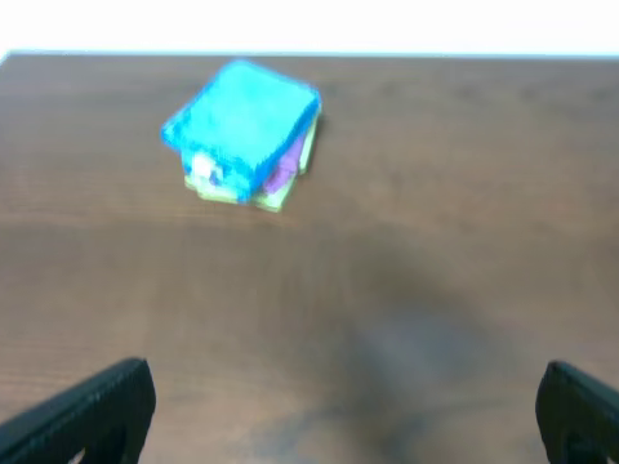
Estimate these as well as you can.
Prompt: Report the depth value at pixel (258, 96). Answer in cm. Answer in a sentence.
Response: Looking through the camera, pixel (258, 96) is about 50.6 cm away.

Prompt: Report the depth value at pixel (382, 141). Answer in cm. Answer in a sentence.
Response: Looking through the camera, pixel (382, 141) is about 53.4 cm away.

Prompt: Report the depth value at pixel (275, 290). Answer in cm. Answer in a sentence.
Response: Looking through the camera, pixel (275, 290) is about 41.3 cm away.

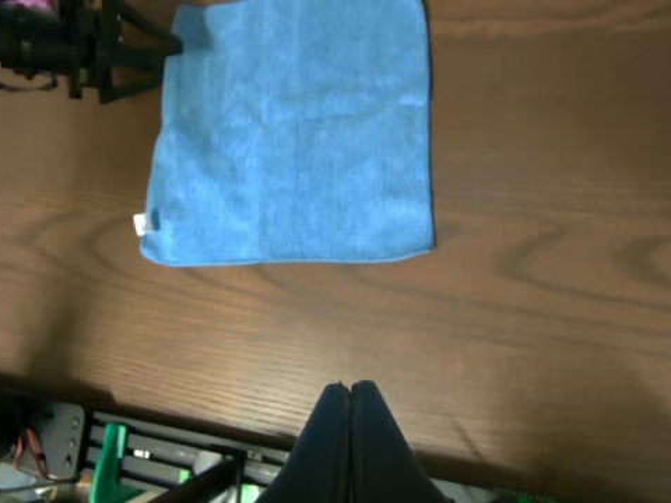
Prompt: Report the depth value at pixel (185, 403). Answer in cm. Answer in a sentence.
Response: Looking through the camera, pixel (185, 403) is about 44.6 cm away.

Prompt: Report the depth value at pixel (137, 373). Answer in cm. Answer in a sentence.
Response: Looking through the camera, pixel (137, 373) is about 46.6 cm away.

Prompt: Report the depth value at pixel (174, 88). Answer in cm. Answer in a sentence.
Response: Looking through the camera, pixel (174, 88) is about 50.7 cm away.

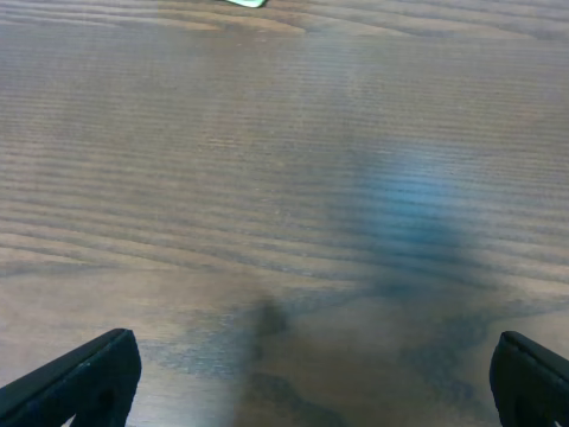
Prompt: Report the depth value at pixel (529, 231). Answer in cm. Answer in a sentence.
Response: Looking through the camera, pixel (529, 231) is about 18.5 cm away.

Prompt: Report the depth value at pixel (285, 157). Answer in cm. Answer in a sentence.
Response: Looking through the camera, pixel (285, 157) is about 22.0 cm away.

Prompt: Report the depth value at pixel (141, 290). Answer in cm. Answer in a sentence.
Response: Looking through the camera, pixel (141, 290) is about 18.9 cm away.

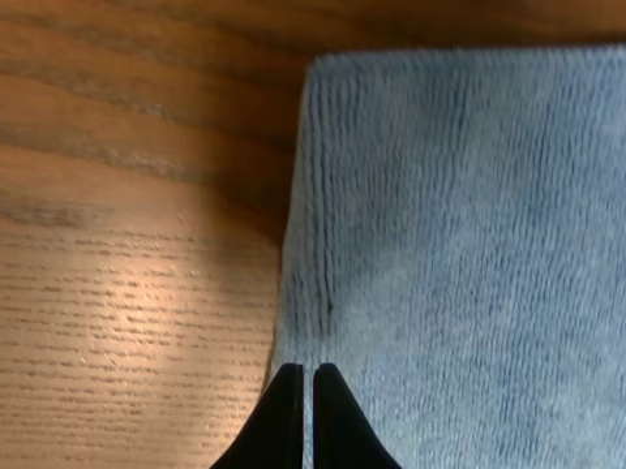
Prompt: Report the depth value at pixel (151, 308). Answer in cm. Answer in a sentence.
Response: Looking through the camera, pixel (151, 308) is about 12.0 cm away.

Prompt: Report the depth value at pixel (543, 340). Answer in cm. Answer in a sentence.
Response: Looking through the camera, pixel (543, 340) is about 13.2 cm away.

Prompt: Report the depth value at pixel (480, 163). Answer in cm. Answer in a sentence.
Response: Looking through the camera, pixel (480, 163) is about 11.6 cm away.

